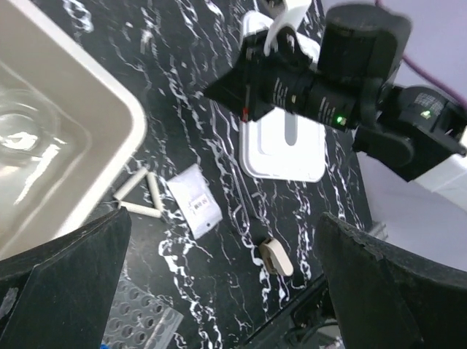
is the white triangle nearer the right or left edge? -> left
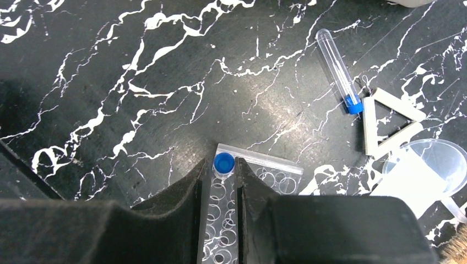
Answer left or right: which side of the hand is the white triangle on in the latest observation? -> right
